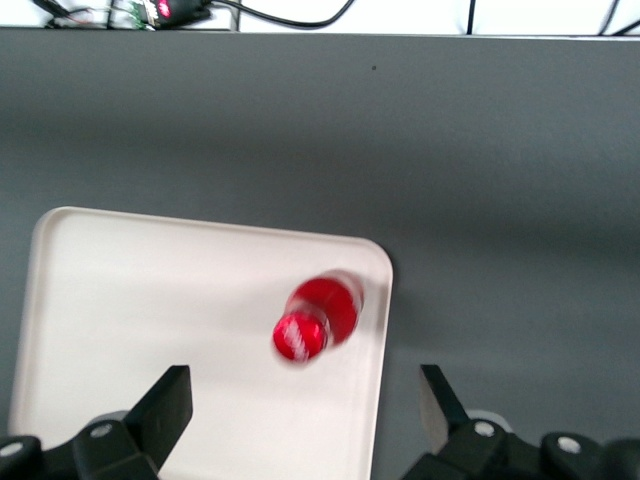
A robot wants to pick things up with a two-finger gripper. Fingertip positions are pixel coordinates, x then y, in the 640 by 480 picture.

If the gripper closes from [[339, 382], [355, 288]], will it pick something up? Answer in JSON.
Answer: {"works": false, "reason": "slips"}

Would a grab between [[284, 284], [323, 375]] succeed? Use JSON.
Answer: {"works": true}

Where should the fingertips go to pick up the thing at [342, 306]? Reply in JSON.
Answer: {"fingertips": [[262, 302], [360, 333]]}

